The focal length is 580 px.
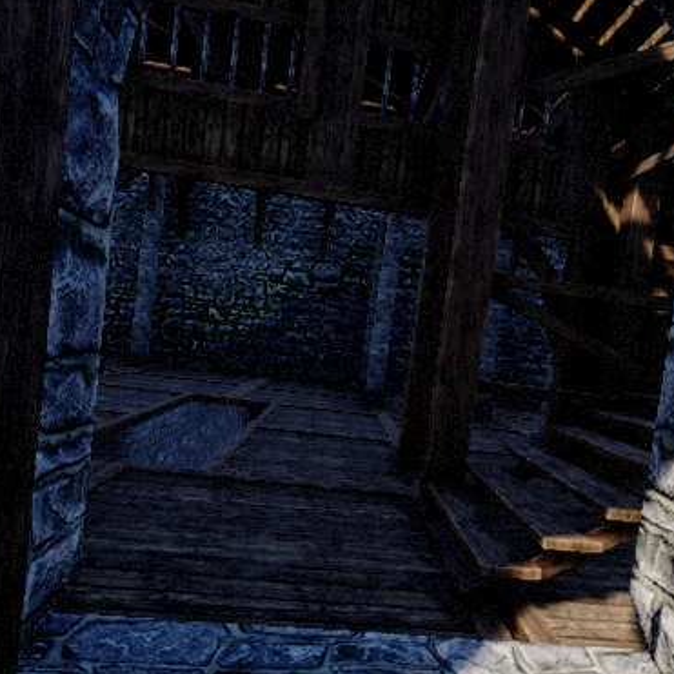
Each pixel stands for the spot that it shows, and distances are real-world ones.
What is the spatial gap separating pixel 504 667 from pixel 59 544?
2.04 meters

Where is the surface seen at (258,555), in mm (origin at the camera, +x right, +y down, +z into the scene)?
(-485, 1408, 3719)

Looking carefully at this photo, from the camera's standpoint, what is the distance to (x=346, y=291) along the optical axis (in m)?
18.8

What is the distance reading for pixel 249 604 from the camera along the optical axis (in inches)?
119

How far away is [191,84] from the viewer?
22.8ft

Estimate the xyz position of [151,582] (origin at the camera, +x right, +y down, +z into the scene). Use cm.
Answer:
(-99, 134, 321)

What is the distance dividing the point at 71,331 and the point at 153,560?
166 centimetres

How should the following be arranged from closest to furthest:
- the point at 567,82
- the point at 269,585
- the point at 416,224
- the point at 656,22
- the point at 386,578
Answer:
the point at 269,585 < the point at 386,578 < the point at 567,82 < the point at 656,22 < the point at 416,224

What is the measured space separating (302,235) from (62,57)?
58.2 ft

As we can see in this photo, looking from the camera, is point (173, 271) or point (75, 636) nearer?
point (75, 636)

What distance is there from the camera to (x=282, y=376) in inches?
740

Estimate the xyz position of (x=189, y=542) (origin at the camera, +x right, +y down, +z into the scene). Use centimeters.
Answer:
(-94, 135, 386)

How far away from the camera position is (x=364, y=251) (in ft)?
61.7

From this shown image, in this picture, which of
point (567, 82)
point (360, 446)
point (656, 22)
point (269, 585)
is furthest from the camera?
point (360, 446)

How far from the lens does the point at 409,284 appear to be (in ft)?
61.7

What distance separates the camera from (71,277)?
8.17 feet

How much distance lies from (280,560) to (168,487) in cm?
177

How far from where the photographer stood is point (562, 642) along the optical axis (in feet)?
9.05

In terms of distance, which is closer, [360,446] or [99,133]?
[99,133]

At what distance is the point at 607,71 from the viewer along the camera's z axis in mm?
4893

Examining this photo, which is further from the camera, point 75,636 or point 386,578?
point 386,578

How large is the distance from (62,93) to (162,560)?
292cm

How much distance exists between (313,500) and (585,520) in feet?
8.64
